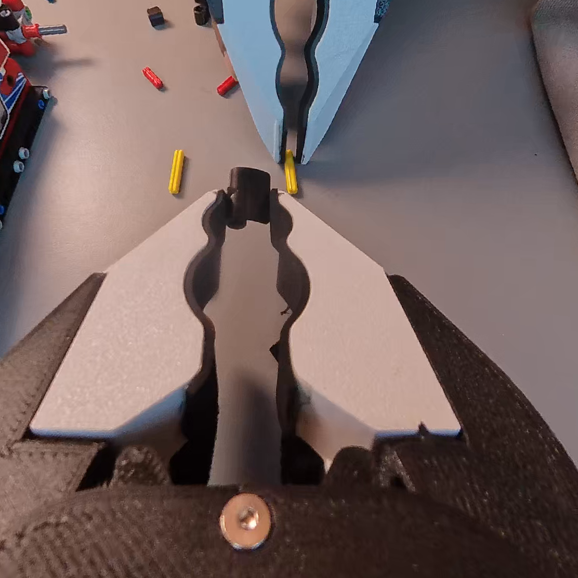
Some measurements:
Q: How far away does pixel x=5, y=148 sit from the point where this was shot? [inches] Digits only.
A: 7.2
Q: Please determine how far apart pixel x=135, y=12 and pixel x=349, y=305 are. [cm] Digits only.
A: 24.5
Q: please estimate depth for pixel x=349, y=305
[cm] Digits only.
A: 9.0
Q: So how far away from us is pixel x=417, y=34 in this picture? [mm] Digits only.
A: 228
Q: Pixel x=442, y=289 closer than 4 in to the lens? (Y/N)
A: N
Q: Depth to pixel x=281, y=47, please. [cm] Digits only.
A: 15.4
